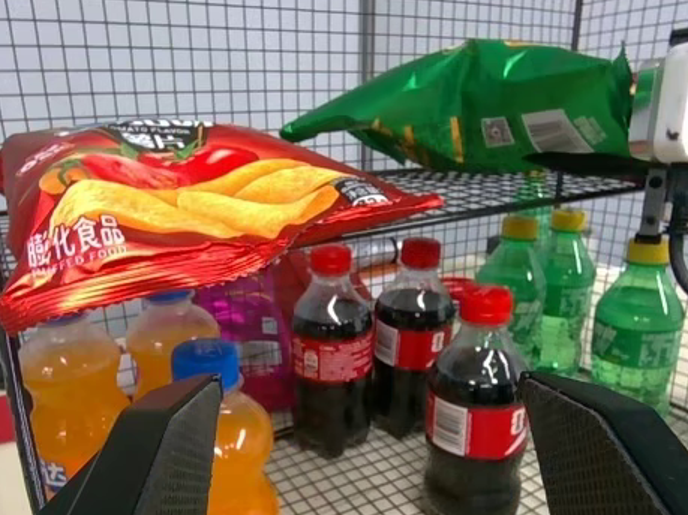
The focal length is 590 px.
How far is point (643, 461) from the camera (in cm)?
6.9
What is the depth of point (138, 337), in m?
0.346
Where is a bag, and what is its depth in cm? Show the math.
Position in the image: (481, 99)
Opposite edges: (454, 169), (460, 45)
Size in pixels = √((460 - 454)² + (169 - 45)²) = 124 px
True size ≈ 6.6 cm
Distance = focal length · true size / size in pixels = 590 · 6.6 / 124 = 31.4 cm
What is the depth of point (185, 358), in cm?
24.1
